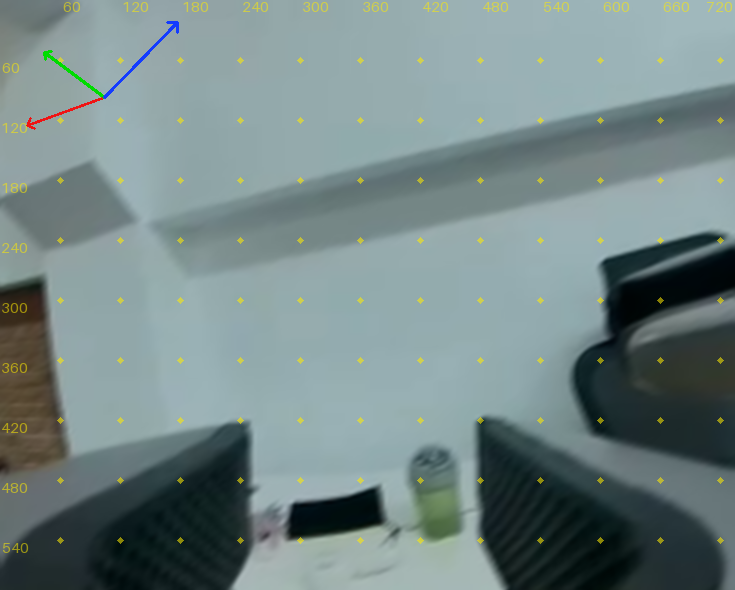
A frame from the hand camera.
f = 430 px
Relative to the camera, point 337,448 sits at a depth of 1140 millimeters.
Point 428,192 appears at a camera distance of 1079 millimeters.
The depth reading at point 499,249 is 1049 millimeters.
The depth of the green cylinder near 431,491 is 699 millimeters.
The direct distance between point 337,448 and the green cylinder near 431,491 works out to 485 millimeters.
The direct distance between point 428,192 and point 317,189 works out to 290 millimeters.
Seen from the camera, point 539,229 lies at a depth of 1030 millimeters.
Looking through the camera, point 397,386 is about 1108 millimeters away.
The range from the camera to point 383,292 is 1110 millimeters.
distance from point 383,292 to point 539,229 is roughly 430 millimeters
